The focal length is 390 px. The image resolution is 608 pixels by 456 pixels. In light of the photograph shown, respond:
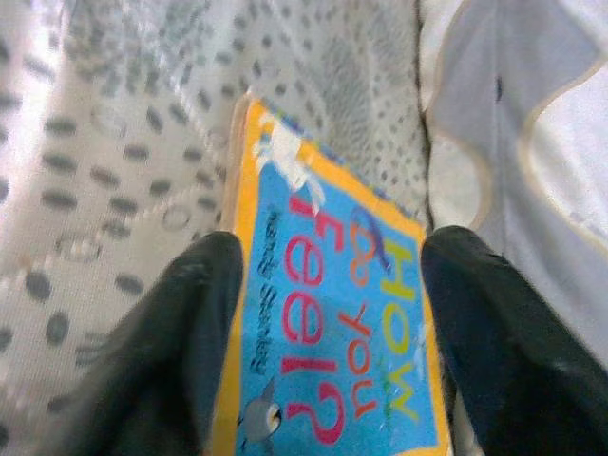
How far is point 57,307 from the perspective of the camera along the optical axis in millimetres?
106

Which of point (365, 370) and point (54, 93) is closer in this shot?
point (54, 93)

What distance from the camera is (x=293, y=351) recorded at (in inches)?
6.27

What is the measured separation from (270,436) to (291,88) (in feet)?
0.55

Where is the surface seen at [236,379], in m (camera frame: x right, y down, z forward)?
(-0.024, 0.054, 0.136)

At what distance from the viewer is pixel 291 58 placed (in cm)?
21.9

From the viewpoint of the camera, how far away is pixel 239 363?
5.44 inches

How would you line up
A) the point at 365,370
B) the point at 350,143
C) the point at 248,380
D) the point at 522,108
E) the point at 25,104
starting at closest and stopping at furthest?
the point at 25,104, the point at 248,380, the point at 365,370, the point at 350,143, the point at 522,108

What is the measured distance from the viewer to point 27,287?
10.3 centimetres

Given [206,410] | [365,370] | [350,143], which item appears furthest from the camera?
[350,143]

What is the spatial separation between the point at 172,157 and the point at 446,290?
0.11 meters

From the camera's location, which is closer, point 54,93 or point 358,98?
point 54,93

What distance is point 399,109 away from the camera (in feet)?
1.06

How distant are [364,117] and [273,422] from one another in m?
0.20

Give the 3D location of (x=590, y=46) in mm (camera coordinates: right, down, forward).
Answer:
(212, -134, 288)

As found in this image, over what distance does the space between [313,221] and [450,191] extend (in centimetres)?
17.9

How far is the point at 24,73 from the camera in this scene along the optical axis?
4.55 inches

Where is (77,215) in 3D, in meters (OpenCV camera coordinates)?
(-0.068, -0.003, 0.116)

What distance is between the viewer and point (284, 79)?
20.9 centimetres

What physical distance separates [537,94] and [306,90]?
0.19 m

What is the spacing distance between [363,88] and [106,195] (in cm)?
20.9

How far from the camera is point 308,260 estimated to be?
180 mm

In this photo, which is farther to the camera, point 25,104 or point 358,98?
point 358,98
